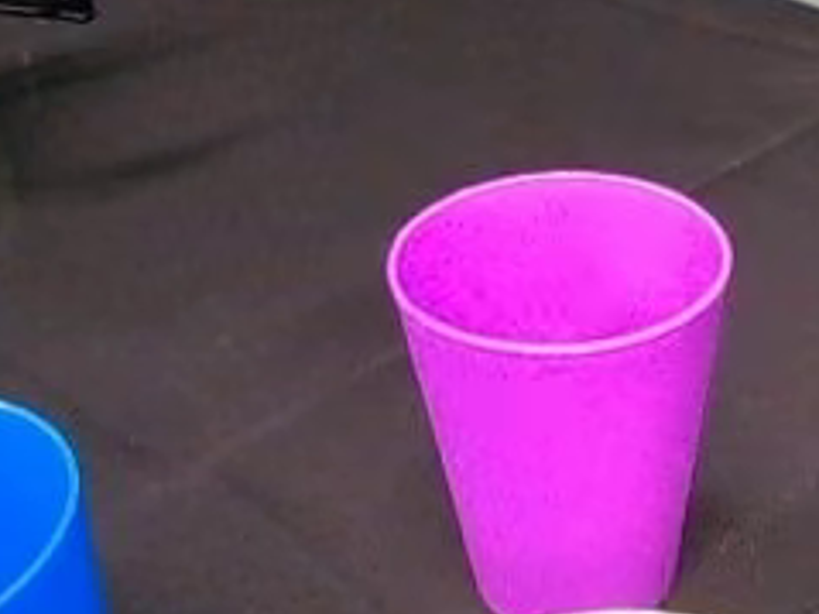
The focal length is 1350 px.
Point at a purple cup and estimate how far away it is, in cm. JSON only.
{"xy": [560, 296], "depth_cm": 29.0}
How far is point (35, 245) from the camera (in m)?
0.42
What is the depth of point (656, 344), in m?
0.23
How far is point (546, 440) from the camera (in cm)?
24.1
